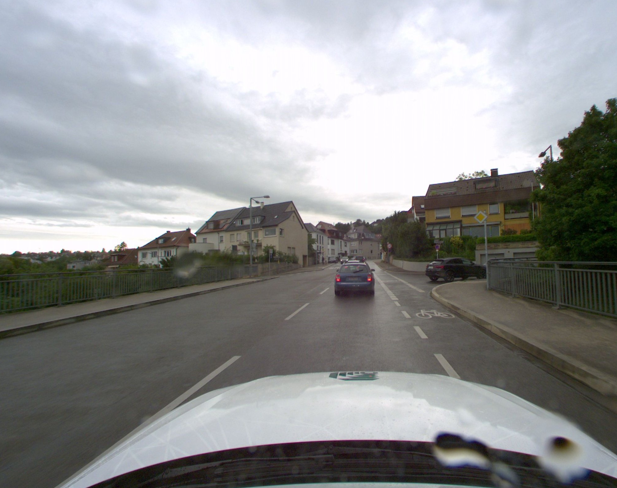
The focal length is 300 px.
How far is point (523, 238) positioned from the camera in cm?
2786

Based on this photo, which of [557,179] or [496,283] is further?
[557,179]

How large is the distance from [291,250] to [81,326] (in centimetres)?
4261

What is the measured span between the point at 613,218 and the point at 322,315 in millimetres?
12550

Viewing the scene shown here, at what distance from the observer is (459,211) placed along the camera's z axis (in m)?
36.6

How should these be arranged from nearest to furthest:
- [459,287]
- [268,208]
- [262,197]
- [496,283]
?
[496,283] < [459,287] < [262,197] < [268,208]

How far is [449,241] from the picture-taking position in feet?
110

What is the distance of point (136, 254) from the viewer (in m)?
72.4

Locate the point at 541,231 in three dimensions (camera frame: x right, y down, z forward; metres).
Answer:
(11.58, -0.65, 13.46)

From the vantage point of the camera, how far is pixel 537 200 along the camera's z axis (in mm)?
13880

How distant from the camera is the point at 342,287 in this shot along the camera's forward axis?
11811mm

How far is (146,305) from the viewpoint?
1245 cm

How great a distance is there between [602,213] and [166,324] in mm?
16906

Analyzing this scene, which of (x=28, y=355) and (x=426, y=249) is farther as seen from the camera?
(x=426, y=249)

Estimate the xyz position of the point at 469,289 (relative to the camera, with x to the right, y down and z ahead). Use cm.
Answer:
(698, 195, 1210)

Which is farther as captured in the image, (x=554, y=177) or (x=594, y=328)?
(x=554, y=177)

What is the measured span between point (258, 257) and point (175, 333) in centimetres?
3859

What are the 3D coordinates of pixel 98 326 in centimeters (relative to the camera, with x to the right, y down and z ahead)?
(-553, 222, 880)

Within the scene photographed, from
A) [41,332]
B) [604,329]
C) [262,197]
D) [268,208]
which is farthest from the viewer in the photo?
[268,208]

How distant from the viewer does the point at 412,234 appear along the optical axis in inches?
1355

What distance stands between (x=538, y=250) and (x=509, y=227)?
16.6m

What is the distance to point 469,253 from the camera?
3128 centimetres

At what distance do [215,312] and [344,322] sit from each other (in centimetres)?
468
